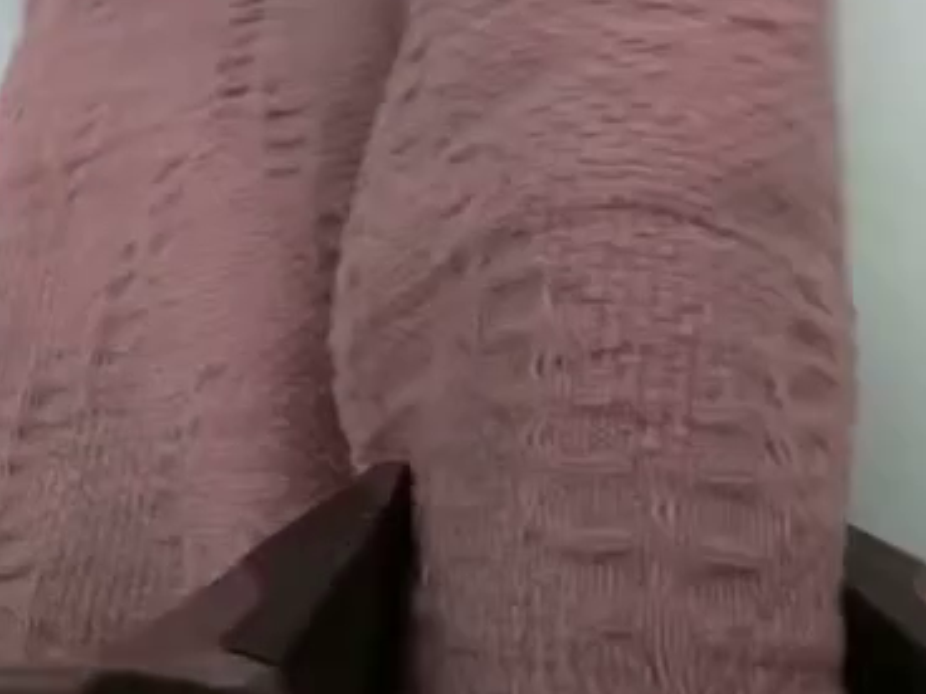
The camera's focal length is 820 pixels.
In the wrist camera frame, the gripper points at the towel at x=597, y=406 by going up.
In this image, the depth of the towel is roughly 0.072 metres.
